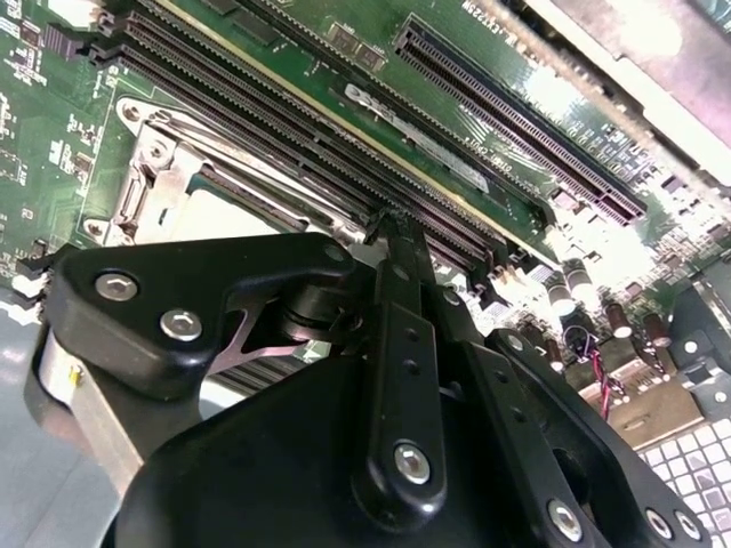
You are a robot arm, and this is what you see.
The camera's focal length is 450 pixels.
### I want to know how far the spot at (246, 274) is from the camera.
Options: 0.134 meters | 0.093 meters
0.093 meters

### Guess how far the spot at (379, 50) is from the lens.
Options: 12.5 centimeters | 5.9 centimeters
12.5 centimeters

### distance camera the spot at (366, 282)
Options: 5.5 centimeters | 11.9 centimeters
11.9 centimeters

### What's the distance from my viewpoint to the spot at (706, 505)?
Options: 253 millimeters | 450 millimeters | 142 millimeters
142 millimeters

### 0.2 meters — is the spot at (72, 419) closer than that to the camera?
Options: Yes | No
Yes

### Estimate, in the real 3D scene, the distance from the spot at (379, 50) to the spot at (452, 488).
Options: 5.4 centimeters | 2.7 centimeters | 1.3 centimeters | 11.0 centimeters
11.0 centimeters

